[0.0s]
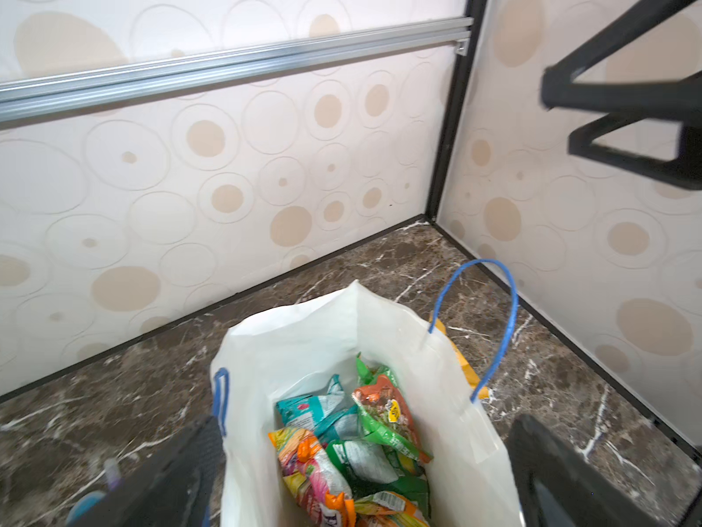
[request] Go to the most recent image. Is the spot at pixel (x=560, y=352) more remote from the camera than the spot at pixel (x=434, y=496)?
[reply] Yep
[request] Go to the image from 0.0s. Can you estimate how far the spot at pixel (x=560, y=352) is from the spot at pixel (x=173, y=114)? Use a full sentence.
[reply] The actual distance between the spot at pixel (x=173, y=114) and the spot at pixel (x=560, y=352) is close to 79.6 cm.
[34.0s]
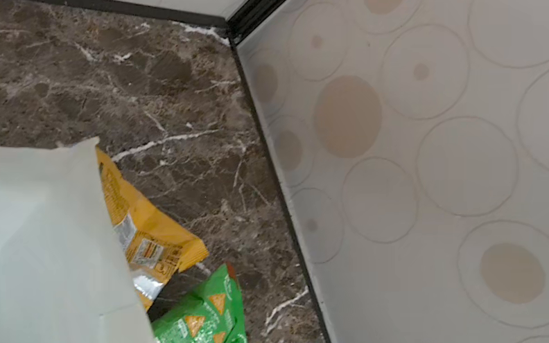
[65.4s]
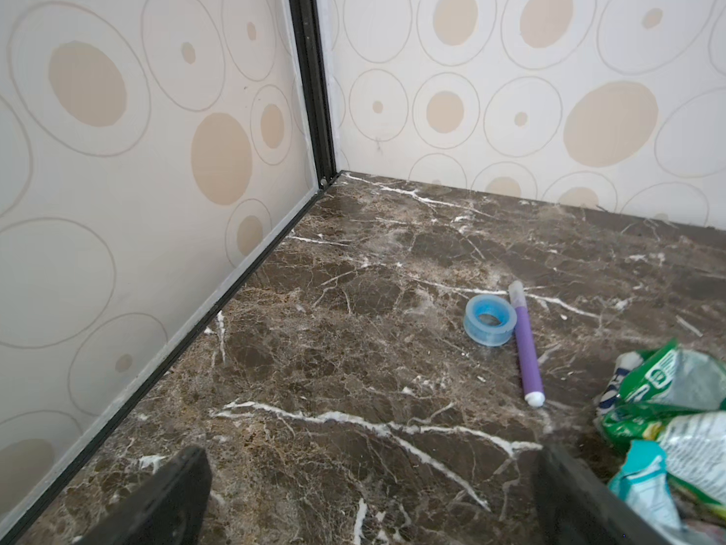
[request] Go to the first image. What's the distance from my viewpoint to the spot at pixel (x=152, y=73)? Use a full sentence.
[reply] The distance between the lens and the spot at pixel (x=152, y=73) is 39.7 cm.
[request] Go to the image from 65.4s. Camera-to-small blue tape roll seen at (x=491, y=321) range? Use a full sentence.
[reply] The estimated depth of the small blue tape roll seen at (x=491, y=321) from the camera is 33.9 cm.
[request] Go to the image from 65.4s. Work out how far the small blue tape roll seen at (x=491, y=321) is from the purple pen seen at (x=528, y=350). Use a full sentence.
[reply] The direct distance between the small blue tape roll seen at (x=491, y=321) and the purple pen seen at (x=528, y=350) works out to 4.8 cm.
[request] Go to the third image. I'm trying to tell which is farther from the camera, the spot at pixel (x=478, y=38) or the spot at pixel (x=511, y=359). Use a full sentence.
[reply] Between the spot at pixel (x=478, y=38) and the spot at pixel (x=511, y=359), the more distant from the lens is the spot at pixel (x=478, y=38).
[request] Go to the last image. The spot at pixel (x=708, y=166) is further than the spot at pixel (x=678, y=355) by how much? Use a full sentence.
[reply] The extra depth of the spot at pixel (x=708, y=166) over the spot at pixel (x=678, y=355) is 17.8 cm.
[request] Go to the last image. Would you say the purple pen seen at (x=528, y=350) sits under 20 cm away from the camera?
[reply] Nope
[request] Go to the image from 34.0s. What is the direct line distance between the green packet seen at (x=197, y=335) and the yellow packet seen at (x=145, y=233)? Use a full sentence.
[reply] The distance of the green packet seen at (x=197, y=335) from the yellow packet seen at (x=145, y=233) is about 10.2 cm.
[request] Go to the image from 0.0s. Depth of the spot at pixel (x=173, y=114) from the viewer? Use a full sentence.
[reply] The distance between the lens and the spot at pixel (x=173, y=114) is 45.8 cm.
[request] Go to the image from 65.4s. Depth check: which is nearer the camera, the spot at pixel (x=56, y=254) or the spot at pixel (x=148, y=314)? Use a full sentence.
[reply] Between the spot at pixel (x=56, y=254) and the spot at pixel (x=148, y=314), the one closer to the camera is the spot at pixel (x=56, y=254).
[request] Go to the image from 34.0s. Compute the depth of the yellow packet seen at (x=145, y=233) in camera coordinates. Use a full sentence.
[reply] As far as I can tell, the yellow packet seen at (x=145, y=233) is 44.6 cm from the camera.
